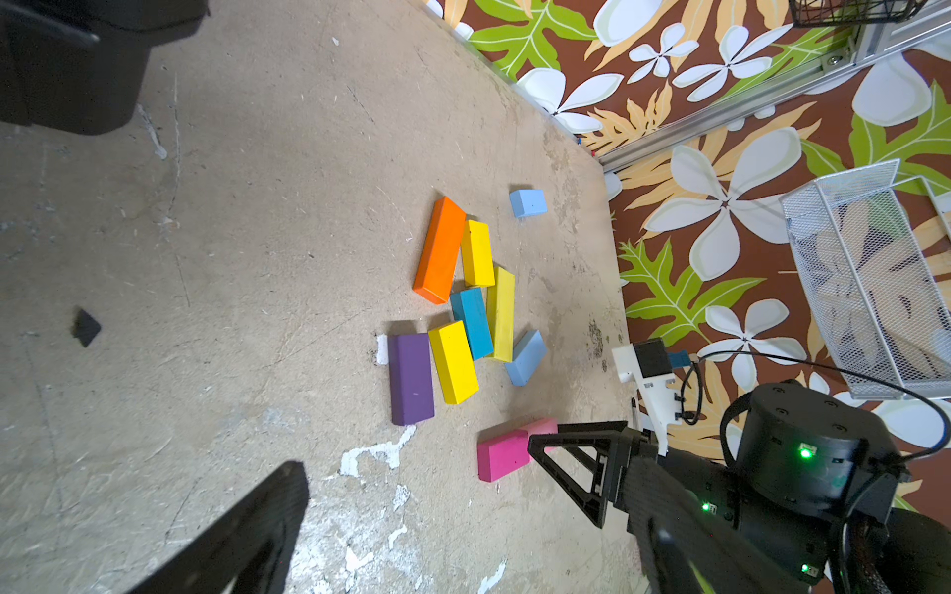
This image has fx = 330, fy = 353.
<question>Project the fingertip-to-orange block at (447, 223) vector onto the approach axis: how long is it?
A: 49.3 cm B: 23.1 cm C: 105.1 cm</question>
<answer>B</answer>
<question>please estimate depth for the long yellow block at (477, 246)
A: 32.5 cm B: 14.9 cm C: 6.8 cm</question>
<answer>A</answer>
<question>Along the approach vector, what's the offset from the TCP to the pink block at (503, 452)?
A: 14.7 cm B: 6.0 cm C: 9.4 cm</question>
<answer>A</answer>
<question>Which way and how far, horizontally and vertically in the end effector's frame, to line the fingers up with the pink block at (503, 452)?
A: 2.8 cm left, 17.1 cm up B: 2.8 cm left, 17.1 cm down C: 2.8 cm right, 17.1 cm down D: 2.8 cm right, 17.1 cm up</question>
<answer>C</answer>
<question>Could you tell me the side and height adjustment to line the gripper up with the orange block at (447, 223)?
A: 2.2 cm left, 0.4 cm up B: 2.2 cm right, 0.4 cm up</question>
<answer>A</answer>
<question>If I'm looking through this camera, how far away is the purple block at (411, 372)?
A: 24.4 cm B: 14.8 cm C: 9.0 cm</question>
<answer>A</answer>
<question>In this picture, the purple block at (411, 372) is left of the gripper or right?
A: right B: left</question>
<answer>B</answer>
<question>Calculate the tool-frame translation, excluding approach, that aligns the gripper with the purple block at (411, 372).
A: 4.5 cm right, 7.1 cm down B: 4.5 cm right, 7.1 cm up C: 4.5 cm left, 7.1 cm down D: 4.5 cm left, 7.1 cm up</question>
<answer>C</answer>
